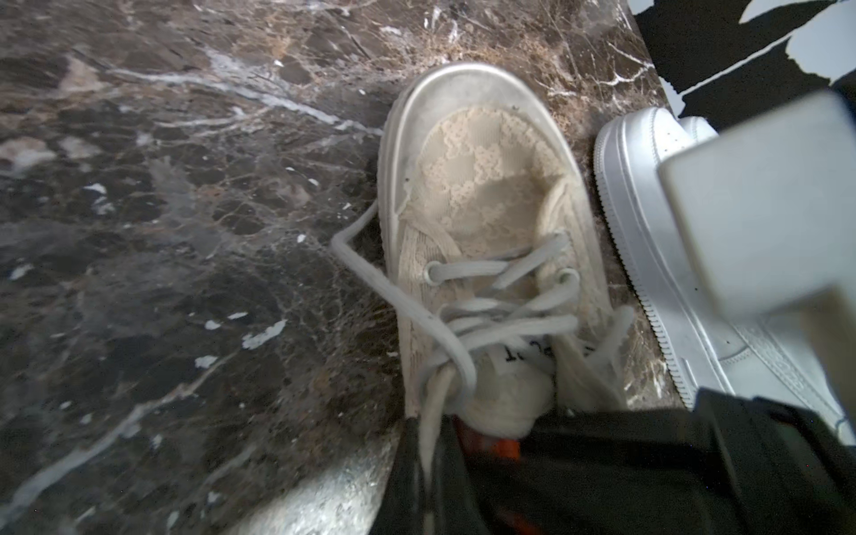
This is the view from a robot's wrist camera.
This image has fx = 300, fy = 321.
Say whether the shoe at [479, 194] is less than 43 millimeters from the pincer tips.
nope

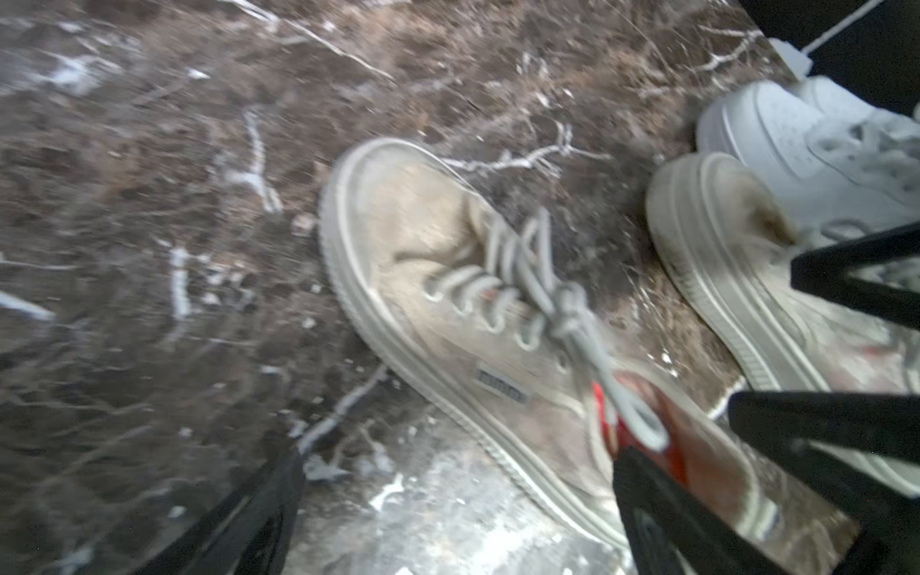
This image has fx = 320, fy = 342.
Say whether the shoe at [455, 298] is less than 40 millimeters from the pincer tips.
nope

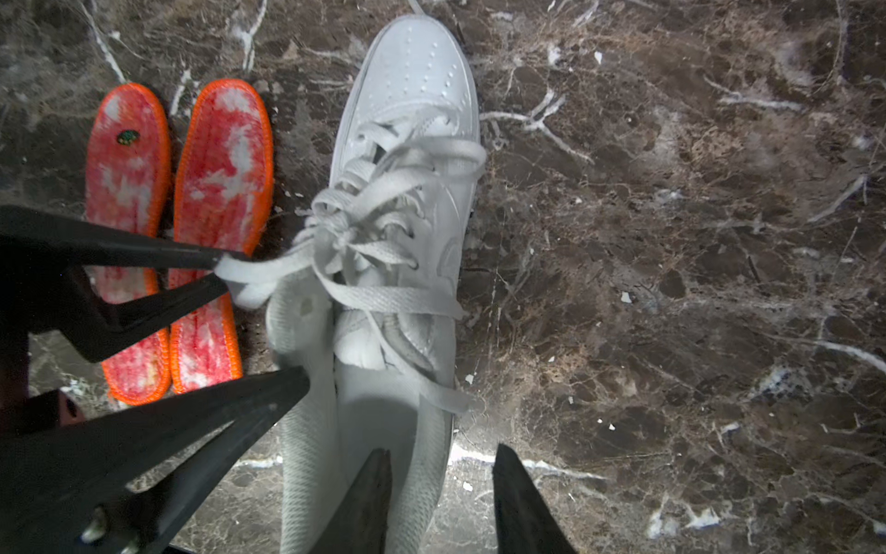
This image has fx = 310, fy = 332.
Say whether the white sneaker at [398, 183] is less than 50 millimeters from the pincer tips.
nope

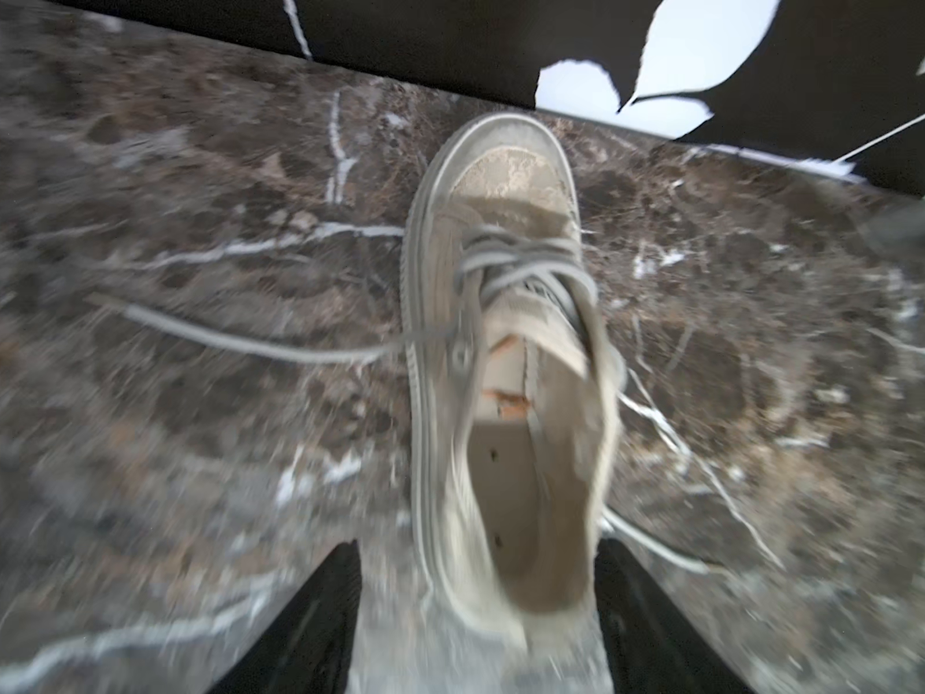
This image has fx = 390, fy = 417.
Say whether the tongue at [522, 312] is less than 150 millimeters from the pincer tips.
yep

